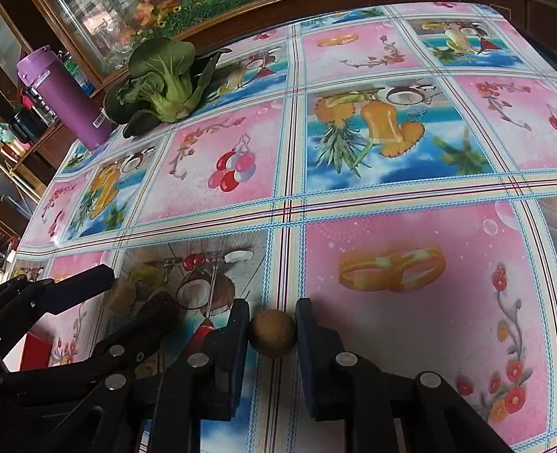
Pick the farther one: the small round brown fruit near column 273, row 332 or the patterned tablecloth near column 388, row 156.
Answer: the patterned tablecloth
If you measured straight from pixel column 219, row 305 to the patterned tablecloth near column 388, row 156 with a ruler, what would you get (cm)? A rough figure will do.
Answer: 13cm
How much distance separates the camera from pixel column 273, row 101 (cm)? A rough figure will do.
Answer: 24cm
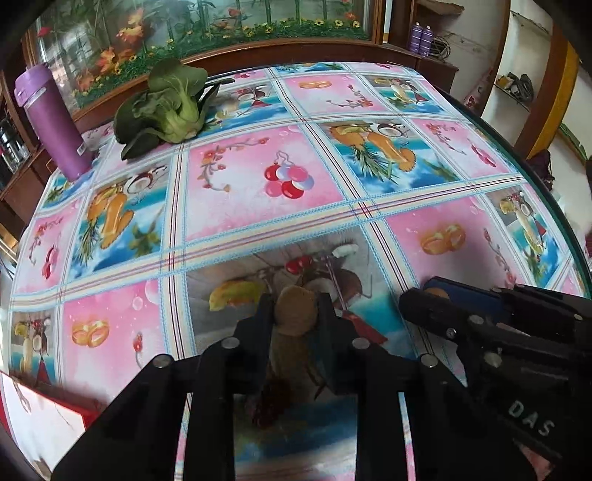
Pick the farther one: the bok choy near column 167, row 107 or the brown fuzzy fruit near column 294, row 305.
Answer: the bok choy
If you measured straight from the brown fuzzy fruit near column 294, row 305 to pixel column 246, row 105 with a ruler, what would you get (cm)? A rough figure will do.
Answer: 28cm
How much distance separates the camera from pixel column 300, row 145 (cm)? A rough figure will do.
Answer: 21cm
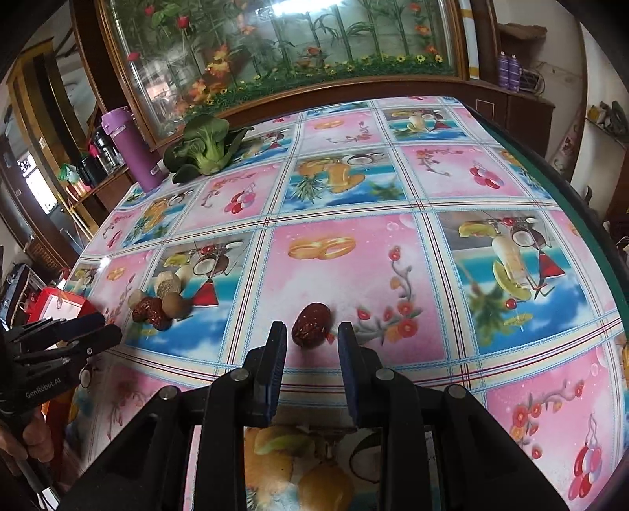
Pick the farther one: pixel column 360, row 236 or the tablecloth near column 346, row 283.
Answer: pixel column 360, row 236
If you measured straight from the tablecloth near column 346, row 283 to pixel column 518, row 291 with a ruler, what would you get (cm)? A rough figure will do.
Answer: 13cm
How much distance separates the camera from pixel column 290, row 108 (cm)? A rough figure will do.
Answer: 97cm
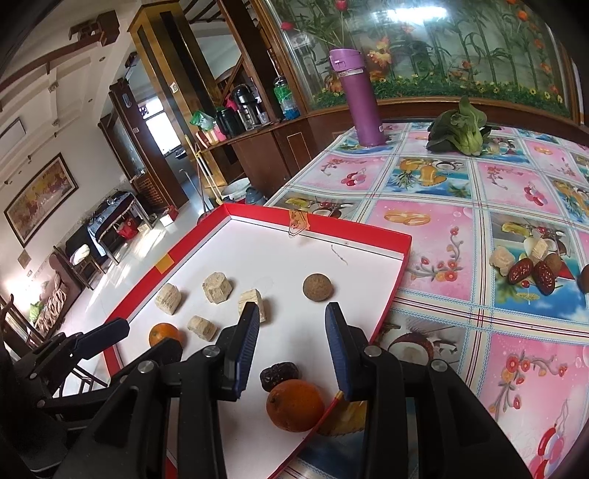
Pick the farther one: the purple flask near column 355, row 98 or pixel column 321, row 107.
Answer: pixel column 321, row 107
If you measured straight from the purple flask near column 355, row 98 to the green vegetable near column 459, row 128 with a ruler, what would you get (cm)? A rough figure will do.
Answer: 21cm
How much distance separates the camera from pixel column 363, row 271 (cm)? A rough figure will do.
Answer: 19cm
